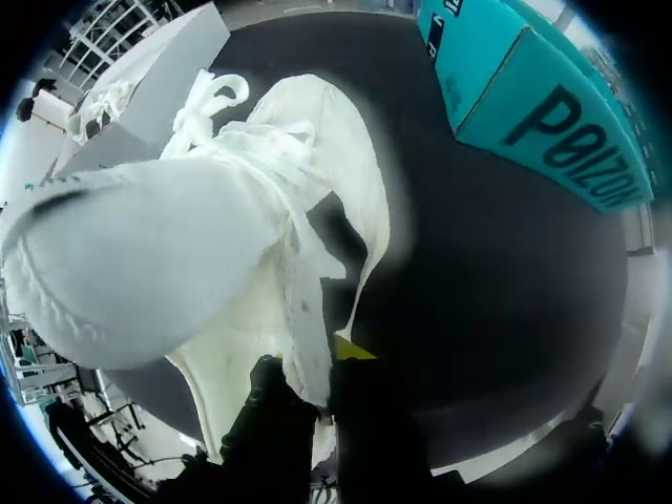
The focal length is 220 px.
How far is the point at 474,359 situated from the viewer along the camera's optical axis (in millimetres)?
166

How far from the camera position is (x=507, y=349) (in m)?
0.162

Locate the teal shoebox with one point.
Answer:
[524,96]

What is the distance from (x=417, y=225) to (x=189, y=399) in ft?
1.050

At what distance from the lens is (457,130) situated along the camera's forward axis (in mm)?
169

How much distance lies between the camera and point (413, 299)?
176 millimetres

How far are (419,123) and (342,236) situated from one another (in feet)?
0.474

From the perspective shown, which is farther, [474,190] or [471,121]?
[474,190]

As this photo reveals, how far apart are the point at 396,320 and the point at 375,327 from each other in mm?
19

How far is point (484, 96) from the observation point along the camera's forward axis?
4.28 inches

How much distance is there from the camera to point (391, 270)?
179mm

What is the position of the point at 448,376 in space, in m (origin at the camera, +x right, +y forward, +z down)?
(0.116, 0.167, 0.119)

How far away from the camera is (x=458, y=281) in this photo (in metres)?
0.173

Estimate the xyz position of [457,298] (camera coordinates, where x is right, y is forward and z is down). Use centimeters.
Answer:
(11.5, 17.2, 4.1)

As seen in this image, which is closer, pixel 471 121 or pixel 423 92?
pixel 471 121

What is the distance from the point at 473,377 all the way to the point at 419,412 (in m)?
0.065

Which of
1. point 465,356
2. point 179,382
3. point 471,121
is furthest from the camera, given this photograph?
point 179,382

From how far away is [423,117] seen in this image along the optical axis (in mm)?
185
